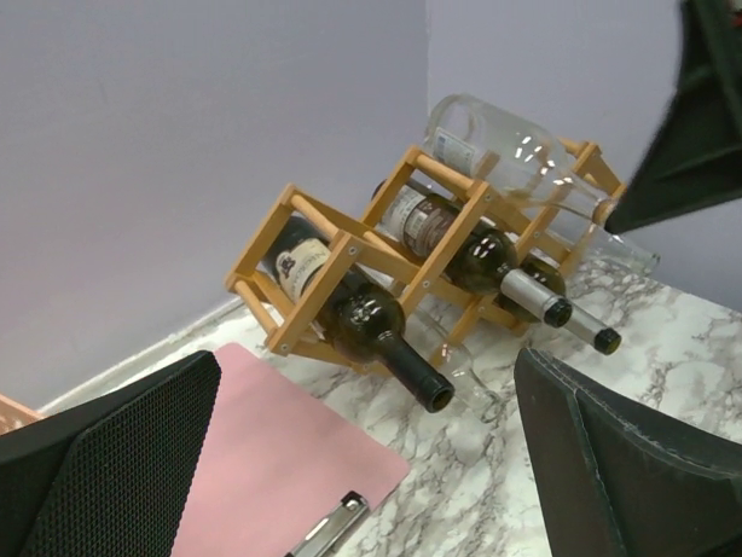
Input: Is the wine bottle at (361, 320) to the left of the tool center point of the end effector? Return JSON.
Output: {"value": true}
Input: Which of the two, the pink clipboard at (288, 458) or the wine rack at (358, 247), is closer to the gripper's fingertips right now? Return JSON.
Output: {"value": "wine rack"}
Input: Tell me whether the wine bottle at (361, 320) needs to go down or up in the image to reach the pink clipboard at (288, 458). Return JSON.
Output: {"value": "down"}
